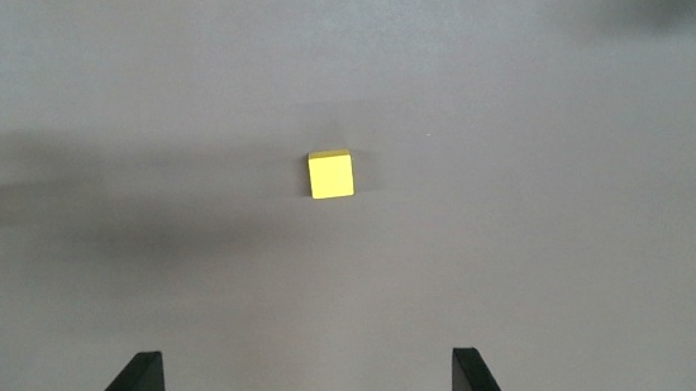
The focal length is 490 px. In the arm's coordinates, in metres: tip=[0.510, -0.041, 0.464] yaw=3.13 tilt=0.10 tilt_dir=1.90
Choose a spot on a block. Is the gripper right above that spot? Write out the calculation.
Block: pixel (332, 175)
Where the gripper would land: (316, 157)
Offset right in the image ≈ 0.017 m
Offset up in the image ≈ -0.020 m
Image right, in the arm's axes = (cos(yaw), sin(yaw)) = (cos(3.13), sin(3.13)) = (-1.000, 0.012)
Image up, in the arm's axes = (-sin(yaw), cos(yaw)) = (-0.012, -1.000)
Move = offset right * image right + offset up * image up = 0.017 * (-1.000, 0.012) + (-0.020) * (-0.012, -1.000) = (-0.017, 0.020) m
Target = tip + move = (0.510, -0.041) + (-0.017, 0.020) = (0.493, -0.021) m
Length of the move = sqrt((-0.017)^2 + 0.020^2) = 0.026 m
Lined up (within 0.02 m)? 0.026 >= 0.02, so no
